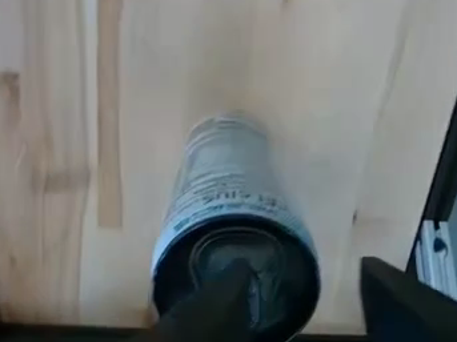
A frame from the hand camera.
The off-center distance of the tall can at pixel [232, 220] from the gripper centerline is 2.1cm to the left.
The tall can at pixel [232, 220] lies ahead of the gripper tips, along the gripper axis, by 2.4cm.
